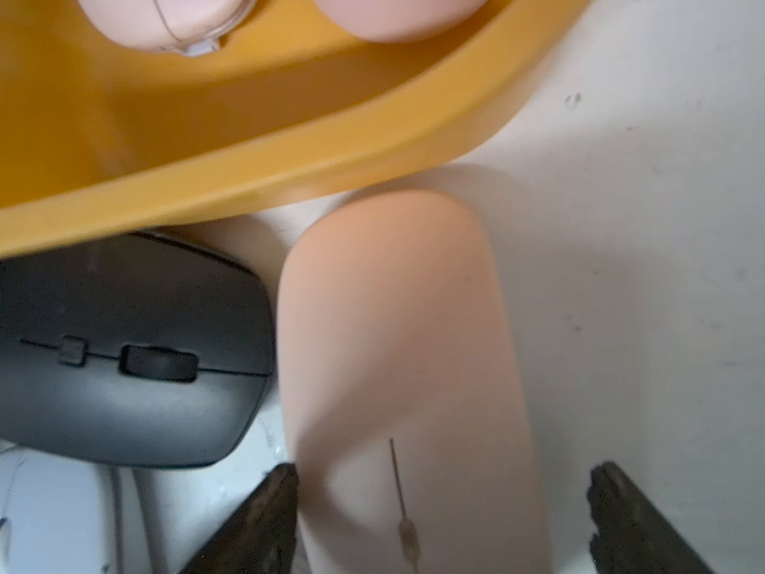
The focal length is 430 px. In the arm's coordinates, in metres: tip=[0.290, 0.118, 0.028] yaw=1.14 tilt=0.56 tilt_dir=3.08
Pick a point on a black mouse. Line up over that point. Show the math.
Black mouse: at (106, 353)
Spot straight below the gripper: (462, 453)
Offset right in the image ≈ -0.080 m
Offset up in the image ≈ 0.026 m
Image right, in the arm's axes = (cos(yaw), sin(yaw)) = (cos(1.14), sin(1.14)) = (0.418, 0.909)
Image up, in the arm's axes = (-sin(yaw), cos(yaw)) = (-0.909, 0.418)
Move = offset right * image right + offset up * image up = -0.080 * (0.418, 0.909) + 0.026 * (-0.909, 0.418) = (-0.057, -0.062) m
New position = tip + move = (0.290, 0.118) + (-0.057, -0.062) = (0.233, 0.056) m
Distance to move = sqrt((-0.057)^2 + (-0.062)^2) = 0.084 m
Lined up already (within 0.02 m)? 0.084 >= 0.02, so no
